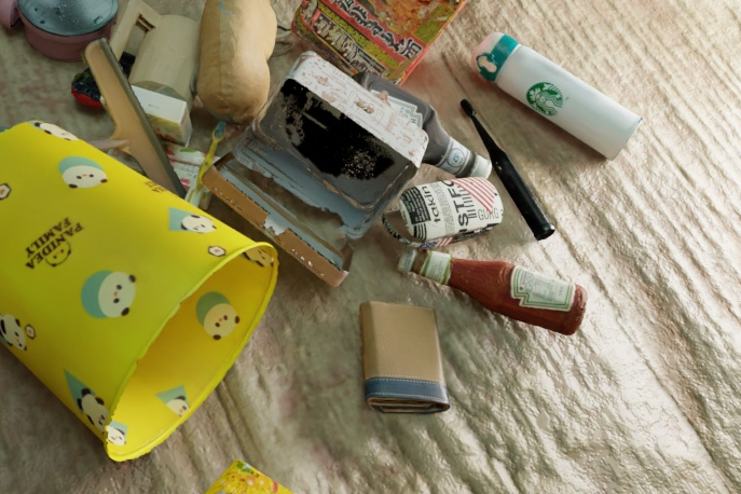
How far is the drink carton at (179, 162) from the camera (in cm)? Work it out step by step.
Opposite edges: (106, 150), (204, 209)
Real size ≈ 12.8 cm
Size in the image = √((204 − 106)² + (209 − 150)²) = 114 px
Focal length ≈ 990 px
Depth = focal length × real size ÷ size in the image = 990 × 12.8 ÷ 114 = 111.2 cm
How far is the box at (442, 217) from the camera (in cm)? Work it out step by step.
Opposite edges: (382, 222), (501, 199)
Real size ≈ 13.6 cm
Size in the image = √((501 − 382)² + (222 − 199)²) = 121 px
Depth = focal length × real size ÷ size in the image = 990 × 13.6 ÷ 121 = 111.3 cm
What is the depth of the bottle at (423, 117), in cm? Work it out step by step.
Opposite edges: (361, 72), (473, 176)
Real size ≈ 17.8 cm
Size in the image = √((473 − 361)² + (176 − 72)²) = 153 px
Depth = focal length × real size ÷ size in the image = 990 × 17.8 ÷ 153 = 115.2 cm
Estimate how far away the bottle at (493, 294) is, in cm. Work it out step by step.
Opposite edges: (401, 254), (583, 315)
Real size ≈ 21.1 cm
Size in the image = √((583 − 401)² + (315 − 254)²) = 192 px
Depth = focal length × real size ÷ size in the image = 990 × 21.1 ÷ 192 = 108.8 cm
